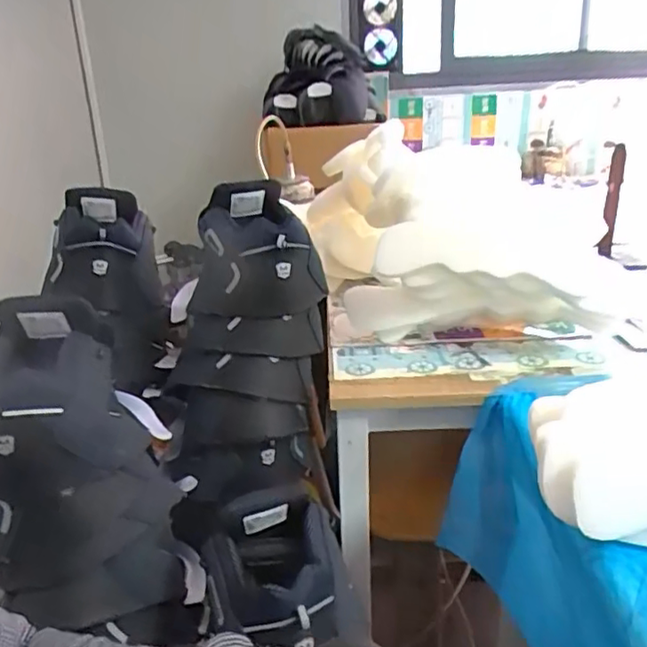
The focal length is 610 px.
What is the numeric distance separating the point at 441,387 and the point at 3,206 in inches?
43.15

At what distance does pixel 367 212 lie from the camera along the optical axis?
104.1 centimetres

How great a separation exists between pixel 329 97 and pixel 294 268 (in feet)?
2.732

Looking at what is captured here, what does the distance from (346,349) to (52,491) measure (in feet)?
1.487

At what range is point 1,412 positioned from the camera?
0.500 m

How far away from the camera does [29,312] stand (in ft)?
1.939

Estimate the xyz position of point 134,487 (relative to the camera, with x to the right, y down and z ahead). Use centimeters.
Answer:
(-18.1, 15.7, 58.9)

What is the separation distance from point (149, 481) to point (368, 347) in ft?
1.284

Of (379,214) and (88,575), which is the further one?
(379,214)

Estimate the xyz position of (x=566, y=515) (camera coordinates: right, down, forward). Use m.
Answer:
(0.201, 0.158, 0.508)

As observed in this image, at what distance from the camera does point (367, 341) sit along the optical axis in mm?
914

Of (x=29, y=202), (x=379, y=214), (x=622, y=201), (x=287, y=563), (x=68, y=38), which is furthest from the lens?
(x=68, y=38)

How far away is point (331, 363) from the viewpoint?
0.843m

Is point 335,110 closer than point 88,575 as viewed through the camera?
No

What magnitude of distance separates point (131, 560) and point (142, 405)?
0.726ft

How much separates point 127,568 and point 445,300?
0.527 m

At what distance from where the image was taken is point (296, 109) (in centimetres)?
136.7

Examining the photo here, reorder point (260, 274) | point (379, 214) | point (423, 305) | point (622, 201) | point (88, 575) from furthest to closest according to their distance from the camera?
point (622, 201)
point (379, 214)
point (423, 305)
point (260, 274)
point (88, 575)

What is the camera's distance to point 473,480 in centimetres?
81.0

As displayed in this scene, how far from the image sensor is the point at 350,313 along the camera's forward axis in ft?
3.285

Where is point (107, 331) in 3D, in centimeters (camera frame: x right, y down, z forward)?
(-21.6, 0.8, 61.4)

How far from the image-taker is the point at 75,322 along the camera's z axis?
0.606m

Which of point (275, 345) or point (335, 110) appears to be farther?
point (335, 110)
